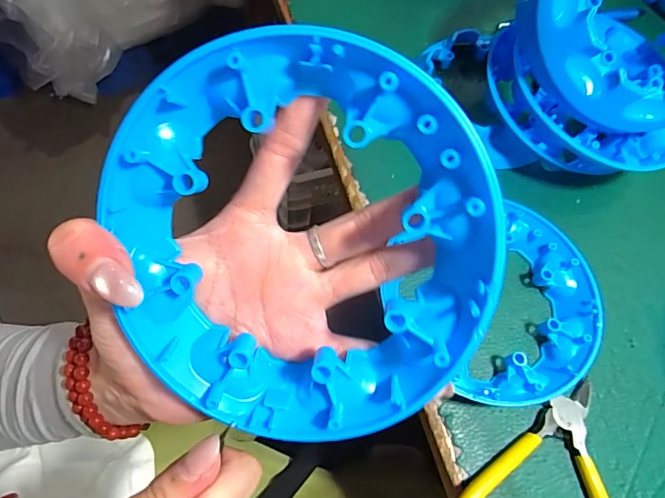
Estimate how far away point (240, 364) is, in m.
0.14
